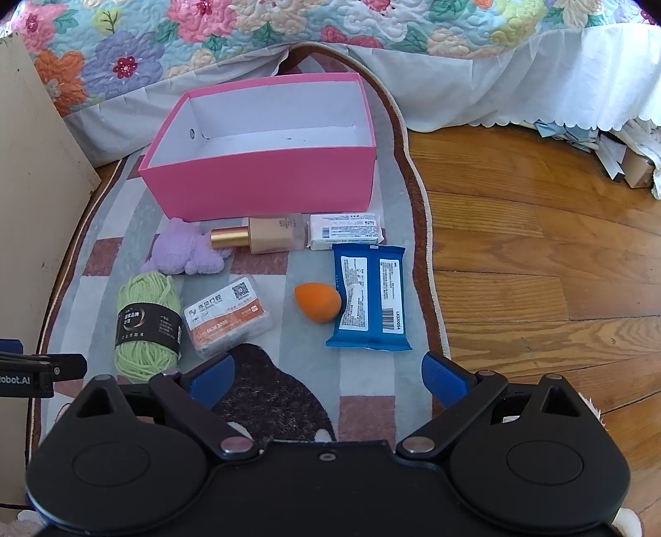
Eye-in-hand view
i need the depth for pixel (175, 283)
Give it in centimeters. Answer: 35.0 centimeters.
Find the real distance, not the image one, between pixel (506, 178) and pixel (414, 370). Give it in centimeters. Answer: 38.9 centimeters.
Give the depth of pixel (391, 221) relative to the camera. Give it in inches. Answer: 15.4 inches.
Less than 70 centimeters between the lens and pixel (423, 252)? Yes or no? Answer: Yes.
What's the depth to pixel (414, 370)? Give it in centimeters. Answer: 30.0 centimeters.
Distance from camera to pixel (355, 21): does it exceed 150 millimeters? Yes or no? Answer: Yes.
